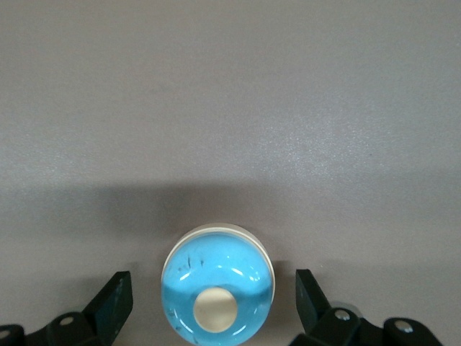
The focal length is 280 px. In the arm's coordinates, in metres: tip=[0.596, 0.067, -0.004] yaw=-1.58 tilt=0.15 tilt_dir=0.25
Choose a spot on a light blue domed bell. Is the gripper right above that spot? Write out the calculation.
Light blue domed bell: pixel (218, 279)
Spot straight below the gripper: (213, 275)
Gap right in the image ≈ 0.006 m
Gap up in the image ≈ 0.009 m
Image right, in the arm's axes = (cos(yaw), sin(yaw)) = (cos(-1.58), sin(-1.58)) = (-0.009, -1.000)
Image up, in the arm's axes = (-sin(yaw), cos(yaw)) = (1.000, -0.009)
Move = gap right × image right + gap up × image up = 0.006 × (-0.009, -1.000) + 0.009 × (1.000, -0.009) = (0.009, -0.006) m
New position = tip + move = (0.596, 0.067) + (0.009, -0.006) = (0.605, 0.061) m
Length of the move = √(0.009² + (-0.006)²) = 0.011 m
Lined up (within 0.02 m)? 0.011 < 0.02, so yes
